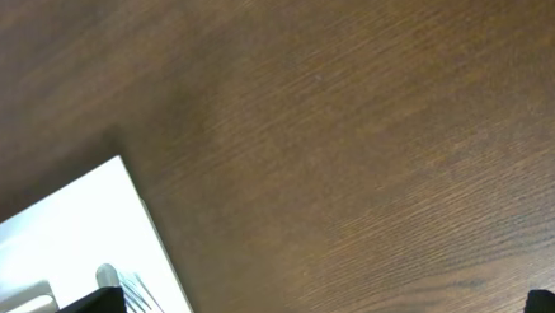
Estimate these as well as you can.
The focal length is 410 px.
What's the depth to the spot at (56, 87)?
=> About 15.5 inches.
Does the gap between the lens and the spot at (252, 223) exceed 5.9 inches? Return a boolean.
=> True
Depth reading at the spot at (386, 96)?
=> Close to 12.2 inches.
